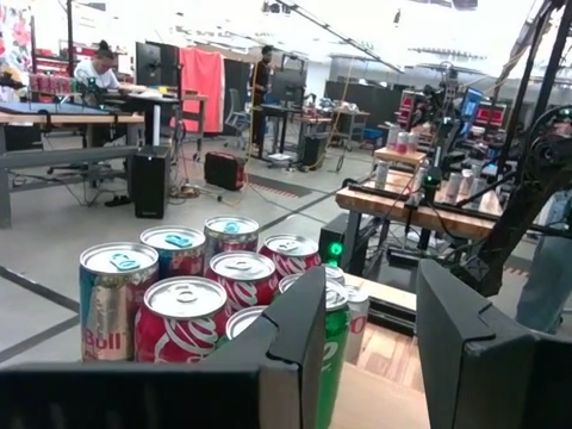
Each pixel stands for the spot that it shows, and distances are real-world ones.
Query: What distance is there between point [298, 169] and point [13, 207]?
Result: About 3.67 metres.
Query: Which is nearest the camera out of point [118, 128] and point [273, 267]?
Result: Point [273, 267], it seems.
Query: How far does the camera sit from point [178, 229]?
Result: Roughly 0.36 metres.
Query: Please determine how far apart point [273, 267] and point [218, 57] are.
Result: They're about 5.89 metres apart.
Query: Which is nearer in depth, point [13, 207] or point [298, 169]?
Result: Looks like point [13, 207].
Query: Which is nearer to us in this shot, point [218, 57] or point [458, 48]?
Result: That's point [458, 48].
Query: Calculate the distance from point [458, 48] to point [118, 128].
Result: I get 4.20 metres.
